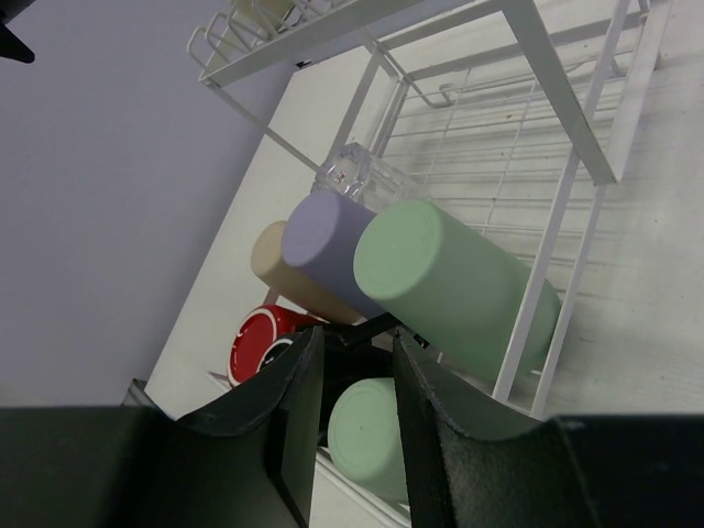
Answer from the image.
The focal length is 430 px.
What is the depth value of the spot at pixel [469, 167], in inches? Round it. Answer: Depth: 18 in.
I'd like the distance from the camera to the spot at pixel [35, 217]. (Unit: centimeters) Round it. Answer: Roughly 69 cm.
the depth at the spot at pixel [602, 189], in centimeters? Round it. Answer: Looks like 29 cm.
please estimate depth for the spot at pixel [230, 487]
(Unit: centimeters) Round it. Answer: The spot at pixel [230, 487] sits about 6 cm away.
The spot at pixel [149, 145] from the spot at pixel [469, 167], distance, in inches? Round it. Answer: Approximately 24 in.
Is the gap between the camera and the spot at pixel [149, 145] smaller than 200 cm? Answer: yes
